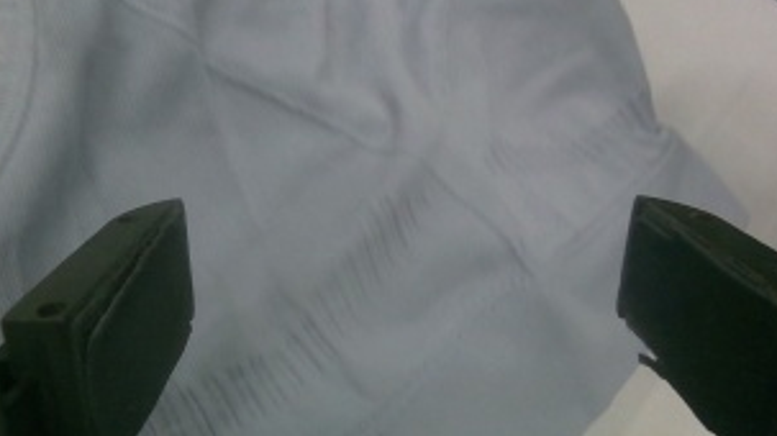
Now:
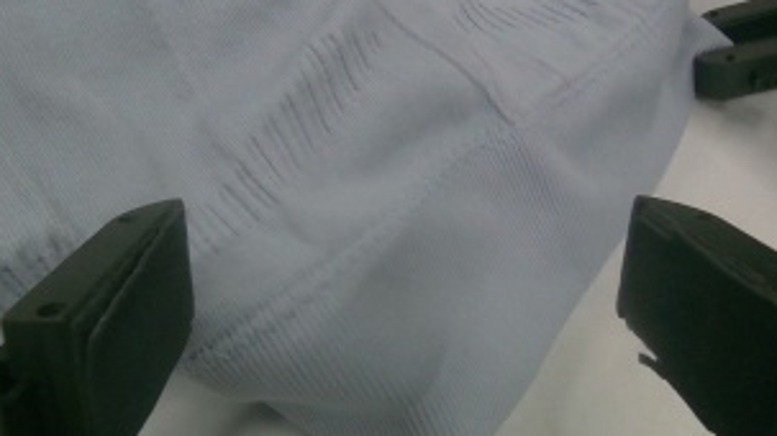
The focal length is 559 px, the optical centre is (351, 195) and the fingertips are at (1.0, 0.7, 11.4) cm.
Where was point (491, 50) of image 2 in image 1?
[516, 200]
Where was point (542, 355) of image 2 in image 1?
out of view
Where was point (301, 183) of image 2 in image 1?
[357, 333]
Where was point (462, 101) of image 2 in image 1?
[492, 255]
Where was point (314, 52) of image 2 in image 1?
[371, 211]
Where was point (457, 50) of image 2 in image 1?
[490, 207]
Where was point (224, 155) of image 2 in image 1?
[292, 304]
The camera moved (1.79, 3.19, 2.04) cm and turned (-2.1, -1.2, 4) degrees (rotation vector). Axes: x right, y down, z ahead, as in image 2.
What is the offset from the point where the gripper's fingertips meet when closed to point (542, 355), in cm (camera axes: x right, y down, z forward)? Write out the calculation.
Same point in image 1: out of view, so can't triangulate
Estimated depth ≈ 14.6 cm
Right of the camera = (x − centre x) × depth / focal length = (542 − 351) × 14.6 / 559 = 5.0 cm
Down from the camera = (y − centre y) × depth / focal length = (355 − 195) × 14.6 / 559 = 4.2 cm
From the fingertips = (right, down, depth) − fingertips = (5.0, 4.2, 14.6) − (1.0, 0.7, 11.4) = (4.0, 3.5, 3.2) cm
Is that point where the fingertips would close? no
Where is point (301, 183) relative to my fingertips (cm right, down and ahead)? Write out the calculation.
Same point in image 1: (357, 333)
Lens distortion: small
With the camera's turn undone = (357, 333) rotated by (2.1, 1.2, -4) degrees = (377, 310)
Shift in y = 310 − 183 = 127 px
Pixels from centre = 310 − 195 = 115 px
Depth = (focal length × move down − pixels from centre × move ahead) / shift = (559 × 3.19 − 115 × 2.04) / 127 = (1783.21 − 234.6) / 127 = 1548.61 / 127 = 12.2 cm
Right of the camera = (x − centre x) × depth / focal length = (301 − 351) × 12.2 / 559 = -1.1 cm
Down from the camera = (y − centre y) × depth / focal length = (183 − 195) × 12.2 / 559 = -0.3 cm
From the fingertips = (right, down, depth) − fingertips = (-1.1, -0.3, 12.2) − (1.0, 0.7, 11.4) = (-2.1, -1.0, 0.8) cm
Is that point where the fingertips would close? maybe
